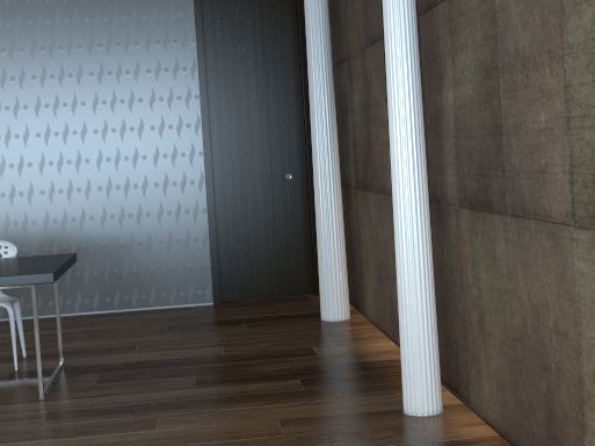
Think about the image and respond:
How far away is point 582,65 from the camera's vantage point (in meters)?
3.35

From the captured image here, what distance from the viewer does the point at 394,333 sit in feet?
22.5

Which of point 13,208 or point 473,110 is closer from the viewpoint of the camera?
point 473,110

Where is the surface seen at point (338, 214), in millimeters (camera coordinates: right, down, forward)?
(311, -68, 7908)

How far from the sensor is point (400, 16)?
491 centimetres

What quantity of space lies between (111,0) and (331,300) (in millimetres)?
3336

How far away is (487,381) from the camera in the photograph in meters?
4.74

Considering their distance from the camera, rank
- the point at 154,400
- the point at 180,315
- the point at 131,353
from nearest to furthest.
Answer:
the point at 154,400
the point at 131,353
the point at 180,315

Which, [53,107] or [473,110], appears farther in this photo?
[53,107]

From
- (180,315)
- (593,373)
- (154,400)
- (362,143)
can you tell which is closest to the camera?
(593,373)

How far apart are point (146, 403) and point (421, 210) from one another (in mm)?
1880

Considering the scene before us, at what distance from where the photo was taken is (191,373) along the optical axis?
6.35 meters

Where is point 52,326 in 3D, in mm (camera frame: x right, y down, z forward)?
(-2029, 859, 8517)

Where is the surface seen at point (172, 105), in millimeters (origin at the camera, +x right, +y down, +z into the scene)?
(-1113, -1046, 9092)

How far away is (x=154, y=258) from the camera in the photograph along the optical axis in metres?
9.16

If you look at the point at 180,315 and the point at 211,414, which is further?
the point at 180,315

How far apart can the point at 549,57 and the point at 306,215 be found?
19.0ft

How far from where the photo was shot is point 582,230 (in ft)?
11.4

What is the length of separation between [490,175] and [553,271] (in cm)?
80

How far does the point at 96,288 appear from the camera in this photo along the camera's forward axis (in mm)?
9115

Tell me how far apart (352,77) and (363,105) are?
487mm

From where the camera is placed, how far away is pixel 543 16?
368 centimetres

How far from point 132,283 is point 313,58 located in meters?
2.74
